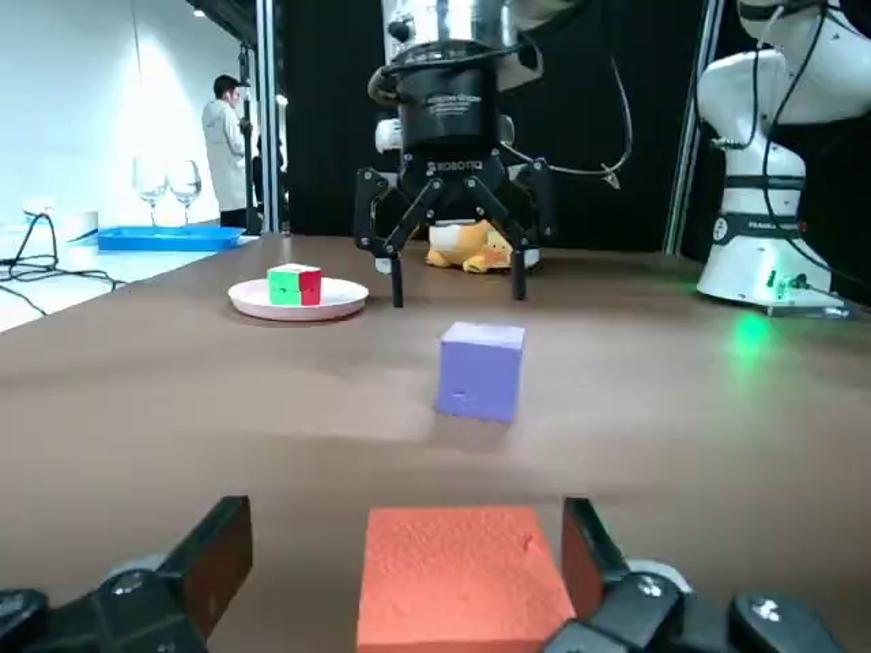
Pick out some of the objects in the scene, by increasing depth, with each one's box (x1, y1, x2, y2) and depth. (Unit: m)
1. orange block: [357, 507, 574, 653]; 0.157 m
2. purple cube: [438, 322, 525, 423]; 0.397 m
3. green and red cube: [268, 264, 323, 306]; 0.669 m
4. pink plate: [229, 278, 369, 321]; 0.735 m
5. yellow plush toy: [426, 220, 539, 273]; 1.034 m
6. blue plastic tray: [97, 226, 245, 252]; 1.203 m
7. wine glass: [133, 159, 167, 226]; 1.294 m
8. wine glass: [169, 161, 203, 224]; 1.319 m

